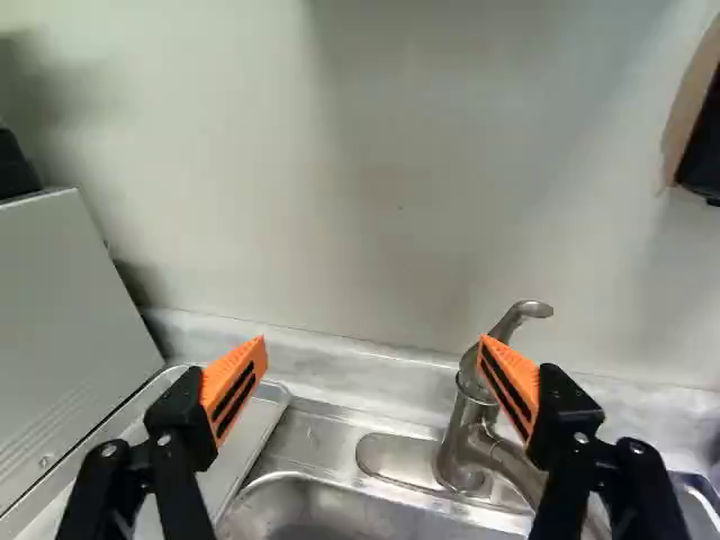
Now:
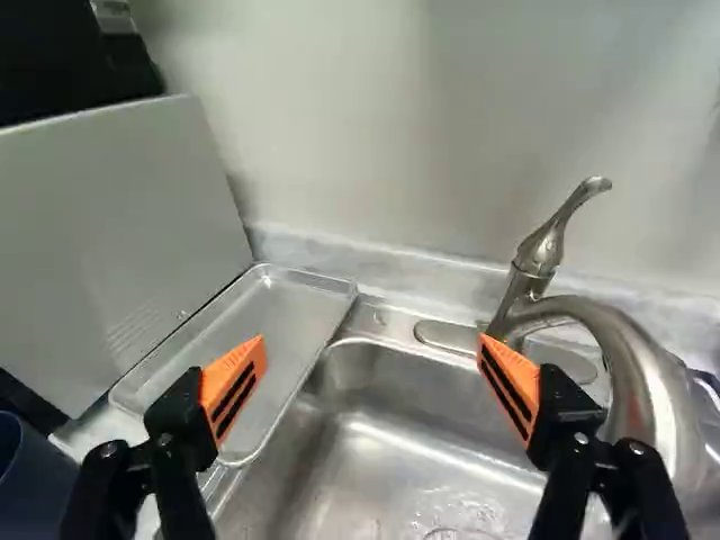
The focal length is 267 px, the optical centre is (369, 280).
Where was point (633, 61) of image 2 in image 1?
[561, 151]
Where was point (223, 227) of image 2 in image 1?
[114, 333]
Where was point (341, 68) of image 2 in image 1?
[247, 157]
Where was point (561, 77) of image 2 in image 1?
[484, 169]
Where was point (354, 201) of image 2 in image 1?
[281, 292]
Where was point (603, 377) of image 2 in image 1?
hidden
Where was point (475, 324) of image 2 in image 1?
[430, 435]
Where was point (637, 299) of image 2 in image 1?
[607, 398]
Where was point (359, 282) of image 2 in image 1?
[291, 384]
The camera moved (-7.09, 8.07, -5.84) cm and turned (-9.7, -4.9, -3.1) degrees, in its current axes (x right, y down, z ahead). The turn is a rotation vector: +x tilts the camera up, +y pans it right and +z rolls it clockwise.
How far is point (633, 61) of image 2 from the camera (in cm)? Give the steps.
Same point in image 1: (561, 151)
Lens distortion: too large to triangulate
Depth by eye ≈ 26.2 cm
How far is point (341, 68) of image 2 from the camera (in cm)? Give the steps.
Same point in image 1: (247, 157)
Lens distortion: small
Without the rotation = (247, 157) rotated by (9.7, 4.9, 3.1) degrees = (271, 96)
Disparity in x = 271 − 341 = -70 px
Pixels from centre = 271 − 369 = -98 px
Depth = (focal length × move right − pixels from centre × move ahead) / disparity = (267 × (-7.09) − (-98) × (-5.84)) / (-70) = (-1893.03 − 572.32) / (-70) = -2465.35 / (-70) = 35.2 cm
